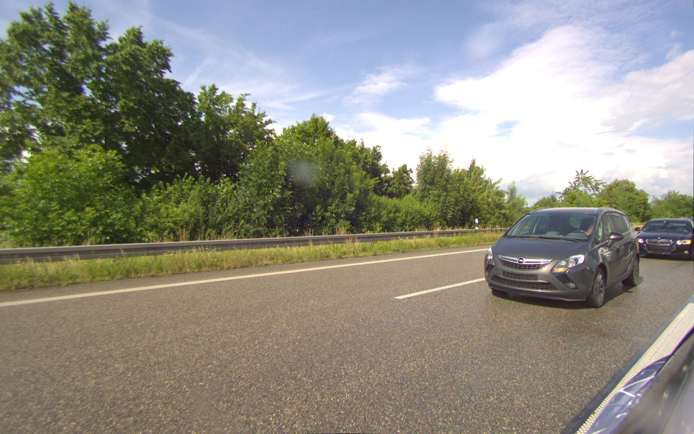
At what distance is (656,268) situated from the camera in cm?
1008

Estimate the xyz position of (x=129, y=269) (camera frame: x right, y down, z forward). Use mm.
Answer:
(-5026, 1286, 8455)

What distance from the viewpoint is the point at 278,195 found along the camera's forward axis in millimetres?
14644

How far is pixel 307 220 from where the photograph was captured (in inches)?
630

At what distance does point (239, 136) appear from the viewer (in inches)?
826

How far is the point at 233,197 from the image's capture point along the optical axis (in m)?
14.8

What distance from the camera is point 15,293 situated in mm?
6621

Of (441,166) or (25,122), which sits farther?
(441,166)

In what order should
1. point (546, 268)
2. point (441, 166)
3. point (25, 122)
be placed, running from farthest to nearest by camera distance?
point (441, 166) > point (25, 122) > point (546, 268)

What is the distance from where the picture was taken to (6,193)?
987 centimetres

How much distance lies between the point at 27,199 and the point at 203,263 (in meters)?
4.69

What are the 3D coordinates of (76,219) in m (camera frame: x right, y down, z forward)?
(-7.67, 0.18, 10.35)

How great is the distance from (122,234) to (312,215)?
7941mm

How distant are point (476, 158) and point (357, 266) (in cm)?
2687

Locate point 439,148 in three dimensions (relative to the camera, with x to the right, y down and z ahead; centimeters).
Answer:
(630, -399, 2327)

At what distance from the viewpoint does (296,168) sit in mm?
15868

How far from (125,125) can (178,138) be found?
7.63 ft

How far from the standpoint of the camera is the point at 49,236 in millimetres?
9528

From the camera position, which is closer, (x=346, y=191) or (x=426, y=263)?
(x=426, y=263)

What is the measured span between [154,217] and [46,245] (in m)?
2.74

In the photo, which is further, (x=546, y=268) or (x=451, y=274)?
(x=451, y=274)

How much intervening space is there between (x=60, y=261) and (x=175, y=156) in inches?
329

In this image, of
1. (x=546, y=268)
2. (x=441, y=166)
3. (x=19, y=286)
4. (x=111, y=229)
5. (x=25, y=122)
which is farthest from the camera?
(x=441, y=166)
